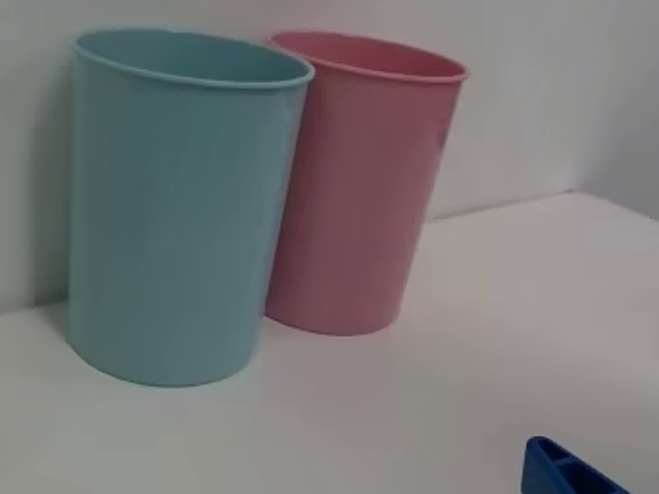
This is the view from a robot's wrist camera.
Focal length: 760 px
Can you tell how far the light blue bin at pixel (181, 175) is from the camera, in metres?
0.479m
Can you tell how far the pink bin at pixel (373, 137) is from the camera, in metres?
0.566m
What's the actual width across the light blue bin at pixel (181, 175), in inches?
5.6in
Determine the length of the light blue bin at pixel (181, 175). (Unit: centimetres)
26.5cm
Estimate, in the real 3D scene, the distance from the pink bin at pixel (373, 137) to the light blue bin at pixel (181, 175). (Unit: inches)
6.5in
